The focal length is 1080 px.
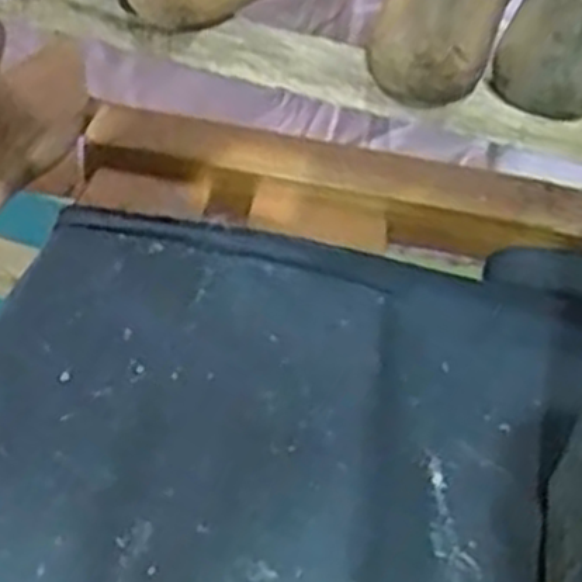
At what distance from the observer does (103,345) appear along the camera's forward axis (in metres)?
0.59

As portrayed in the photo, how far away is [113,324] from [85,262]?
0.05 meters

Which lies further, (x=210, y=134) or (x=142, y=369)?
(x=210, y=134)

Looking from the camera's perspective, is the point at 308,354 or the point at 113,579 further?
the point at 308,354

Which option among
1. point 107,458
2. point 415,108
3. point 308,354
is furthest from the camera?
point 308,354

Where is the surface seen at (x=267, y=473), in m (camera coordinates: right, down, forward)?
(-0.012, 0.095, 0.564)

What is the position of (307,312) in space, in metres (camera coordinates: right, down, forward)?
(0.009, 0.013, 0.645)

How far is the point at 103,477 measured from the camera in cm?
54.9

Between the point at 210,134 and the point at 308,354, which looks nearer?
the point at 308,354

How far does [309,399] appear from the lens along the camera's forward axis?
0.61 m

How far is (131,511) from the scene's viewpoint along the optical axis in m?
0.54

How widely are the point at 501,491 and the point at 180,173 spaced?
0.959 ft

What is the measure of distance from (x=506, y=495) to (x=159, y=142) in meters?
0.32

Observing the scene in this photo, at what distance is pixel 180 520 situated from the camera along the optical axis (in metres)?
0.54

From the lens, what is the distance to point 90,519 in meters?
0.53

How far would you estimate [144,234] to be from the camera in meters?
0.67

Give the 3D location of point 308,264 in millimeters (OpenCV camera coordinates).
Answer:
(11, -16, 666)

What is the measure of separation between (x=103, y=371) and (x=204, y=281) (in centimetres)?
9.6

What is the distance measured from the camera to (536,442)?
0.63 meters

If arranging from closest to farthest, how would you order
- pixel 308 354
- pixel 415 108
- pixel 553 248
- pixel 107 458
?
1. pixel 415 108
2. pixel 107 458
3. pixel 308 354
4. pixel 553 248

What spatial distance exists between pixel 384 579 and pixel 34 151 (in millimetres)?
359

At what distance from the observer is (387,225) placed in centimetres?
71.7

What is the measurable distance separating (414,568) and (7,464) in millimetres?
216
